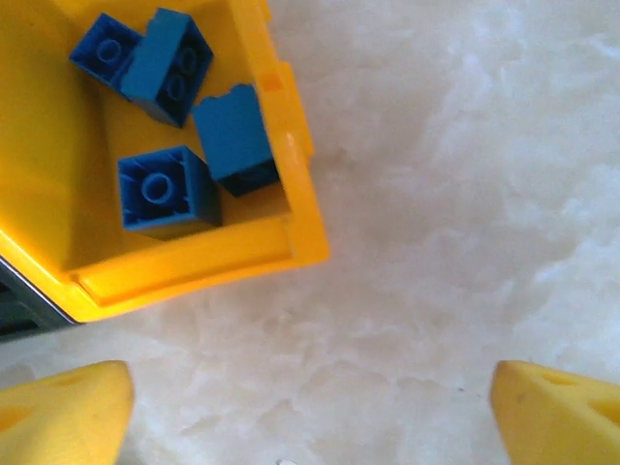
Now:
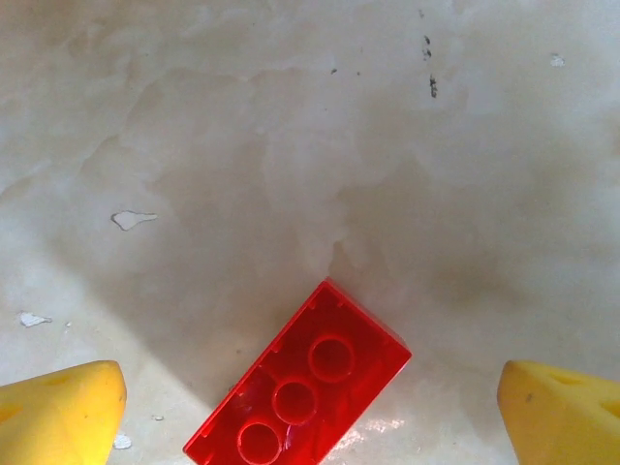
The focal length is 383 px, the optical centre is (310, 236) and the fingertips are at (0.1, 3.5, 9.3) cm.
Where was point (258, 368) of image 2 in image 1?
out of view
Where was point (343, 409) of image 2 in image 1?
out of view
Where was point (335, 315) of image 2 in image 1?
out of view
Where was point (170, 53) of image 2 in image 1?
[339, 348]
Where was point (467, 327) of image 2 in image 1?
out of view
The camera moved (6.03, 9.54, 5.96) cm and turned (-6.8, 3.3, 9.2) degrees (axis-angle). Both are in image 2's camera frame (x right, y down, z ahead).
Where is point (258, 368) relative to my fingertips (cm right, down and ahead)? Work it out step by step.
Match in image 1: out of view, so can't triangulate
Estimated depth ~ 11.0 cm
Right of the camera = (x - centre x) * depth / focal length = (258 - 310) * 11.0 / 383 = -1.5 cm
Down from the camera = (y - centre y) * depth / focal length = (368 - 236) * 11.0 / 383 = 3.8 cm
From the fingertips = (right, down, depth) - fingertips = (-1.5, 3.8, 11.0) - (0.1, 3.5, 9.3) = (-1.6, 0.3, 1.7) cm
Between the fingers? maybe
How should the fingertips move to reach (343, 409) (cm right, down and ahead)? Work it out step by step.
Match in image 1: out of view, so can't triangulate
Estimated depth ~ 10.7 cm
Right of the camera = (x - centre x) * depth / focal length = (343 - 310) * 10.7 / 383 = 0.9 cm
Down from the camera = (y - centre y) * depth / focal length = (409 - 236) * 10.7 / 383 = 4.8 cm
From the fingertips = (right, down, depth) - fingertips = (0.9, 4.8, 10.7) - (0.1, 3.5, 9.3) = (0.8, 1.3, 1.4) cm
Between the fingers? no
